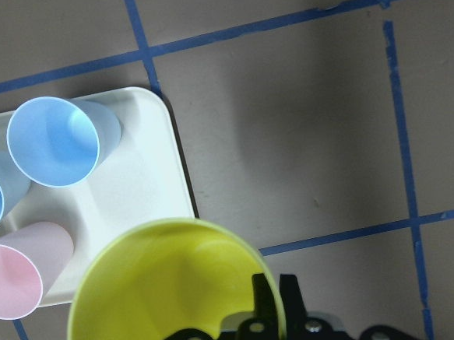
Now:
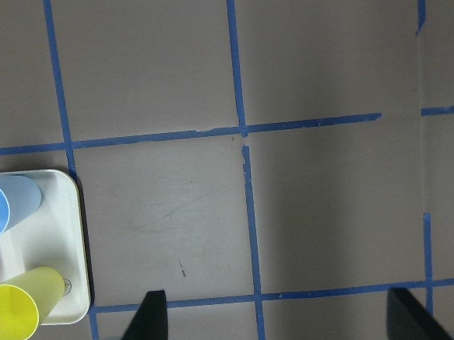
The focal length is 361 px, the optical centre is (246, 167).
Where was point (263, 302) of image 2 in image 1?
[421, 226]
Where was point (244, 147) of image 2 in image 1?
[385, 23]
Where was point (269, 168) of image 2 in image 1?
[422, 47]
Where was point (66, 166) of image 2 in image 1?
[147, 83]
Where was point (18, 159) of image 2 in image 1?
[82, 83]
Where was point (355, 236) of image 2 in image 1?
out of view
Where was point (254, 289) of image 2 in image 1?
[409, 212]
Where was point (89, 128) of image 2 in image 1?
[171, 25]
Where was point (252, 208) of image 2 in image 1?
[401, 107]
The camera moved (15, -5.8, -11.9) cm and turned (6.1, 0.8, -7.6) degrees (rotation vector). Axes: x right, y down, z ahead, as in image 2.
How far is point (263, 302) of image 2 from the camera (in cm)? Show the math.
In image 1: (421, 226)
Lens distortion: small
With the camera's turn undone = (421, 226) rotated by (-6.1, -0.8, 7.6) degrees = (407, 289)
Shift in x = 407 - 263 = 144 px
Pixels from centre = 407 - 246 = 161 px
Depth = (focal length * move right - pixels from centre * move ahead) / shift = (361 * 15 - 161 * (-11.9)) / 144 = (5415 - (-1915.9)) / 144 = 7330.9 / 144 = 50.9 cm
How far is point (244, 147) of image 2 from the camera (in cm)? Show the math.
In image 1: (385, 23)
Lens distortion: small
With the camera's turn undone = (385, 23) rotated by (-6.1, -0.8, 7.6) degrees = (389, 85)
Shift in x = 389 - 244 = 145 px
Pixels from centre = 389 - 246 = 143 px
Depth = (focal length * move right - pixels from centre * move ahead) / shift = (361 * 15 - 143 * (-11.9)) / 145 = (5415 - (-1701.7)) / 145 = 7116.7 / 145 = 49.1 cm
